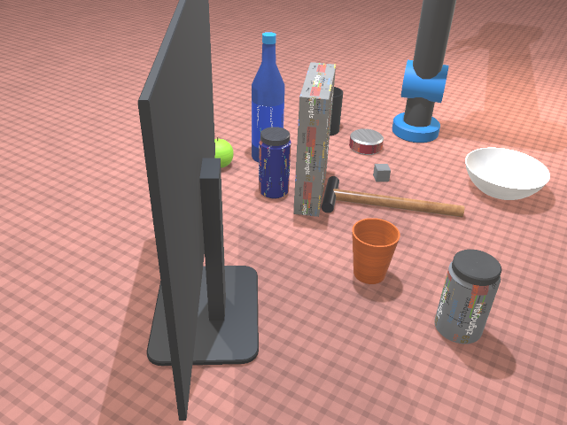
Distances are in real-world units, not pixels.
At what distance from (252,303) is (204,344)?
0.12 metres

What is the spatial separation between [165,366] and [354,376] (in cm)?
28.4

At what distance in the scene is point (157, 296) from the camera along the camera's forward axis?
3.094 ft

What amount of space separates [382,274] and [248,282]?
239 mm

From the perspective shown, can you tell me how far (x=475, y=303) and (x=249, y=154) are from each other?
28.21 inches

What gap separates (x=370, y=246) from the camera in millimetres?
921

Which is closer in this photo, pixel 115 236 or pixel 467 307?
pixel 467 307

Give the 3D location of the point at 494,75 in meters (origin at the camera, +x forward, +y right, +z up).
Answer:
(1.870, 0.727, 0.471)

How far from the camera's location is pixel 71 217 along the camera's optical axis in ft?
3.68

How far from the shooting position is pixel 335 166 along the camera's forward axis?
1.33 m

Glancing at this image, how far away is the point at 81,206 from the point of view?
3.783 ft

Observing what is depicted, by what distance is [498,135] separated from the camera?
1.50 m

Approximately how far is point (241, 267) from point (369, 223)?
24.7 centimetres

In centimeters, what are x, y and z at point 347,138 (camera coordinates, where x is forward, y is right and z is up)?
(144.8, 17.0, 19.6)

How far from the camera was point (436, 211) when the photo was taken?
1158mm

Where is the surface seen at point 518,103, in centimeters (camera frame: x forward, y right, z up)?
(168.2, 72.9, 33.9)

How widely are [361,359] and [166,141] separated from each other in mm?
530

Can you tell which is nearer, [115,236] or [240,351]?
[240,351]

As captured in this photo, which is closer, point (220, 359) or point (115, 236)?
point (220, 359)

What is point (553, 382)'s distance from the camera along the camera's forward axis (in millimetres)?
818

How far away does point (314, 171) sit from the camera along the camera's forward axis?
1088 millimetres
